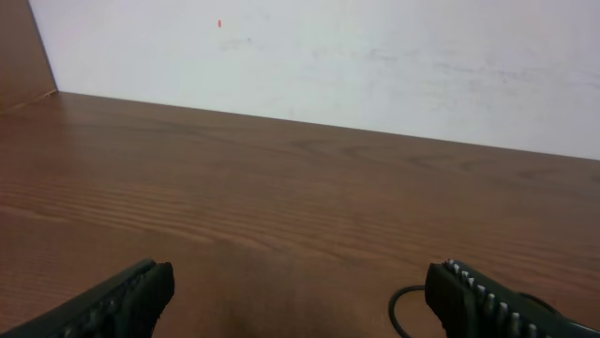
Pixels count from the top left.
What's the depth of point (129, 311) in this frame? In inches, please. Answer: ~3.2 in
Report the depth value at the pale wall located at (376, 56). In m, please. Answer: ~0.546 m
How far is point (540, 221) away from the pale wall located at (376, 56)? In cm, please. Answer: ~36.0 cm
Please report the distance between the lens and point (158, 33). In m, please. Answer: ~0.557 m
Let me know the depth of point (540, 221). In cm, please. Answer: ~41.2 cm
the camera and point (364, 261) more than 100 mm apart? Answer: Yep
